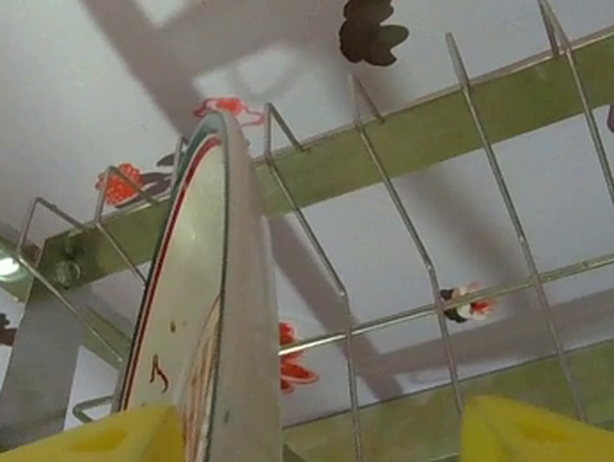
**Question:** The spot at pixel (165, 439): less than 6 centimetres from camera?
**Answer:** no

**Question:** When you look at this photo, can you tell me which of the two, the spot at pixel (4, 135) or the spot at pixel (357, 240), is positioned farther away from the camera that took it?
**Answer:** the spot at pixel (357, 240)

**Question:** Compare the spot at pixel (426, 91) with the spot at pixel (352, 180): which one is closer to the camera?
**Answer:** the spot at pixel (352, 180)

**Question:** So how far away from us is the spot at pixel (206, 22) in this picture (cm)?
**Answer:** 30.9 centimetres

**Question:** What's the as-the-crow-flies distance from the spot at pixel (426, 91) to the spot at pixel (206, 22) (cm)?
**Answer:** 11.4 centimetres

